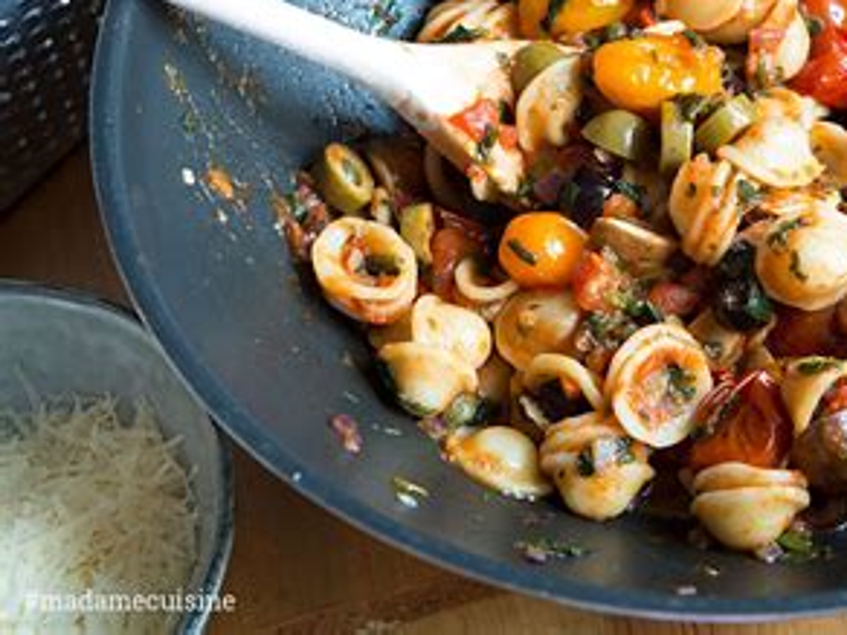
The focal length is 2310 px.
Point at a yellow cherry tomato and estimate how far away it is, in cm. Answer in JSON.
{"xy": [654, 71], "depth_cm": 50.9}
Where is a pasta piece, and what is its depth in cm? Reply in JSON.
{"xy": [659, 384], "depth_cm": 48.4}
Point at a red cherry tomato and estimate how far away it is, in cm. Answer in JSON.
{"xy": [744, 424], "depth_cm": 48.0}
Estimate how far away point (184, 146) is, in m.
0.48
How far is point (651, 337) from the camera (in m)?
0.48
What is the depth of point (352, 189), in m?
0.51
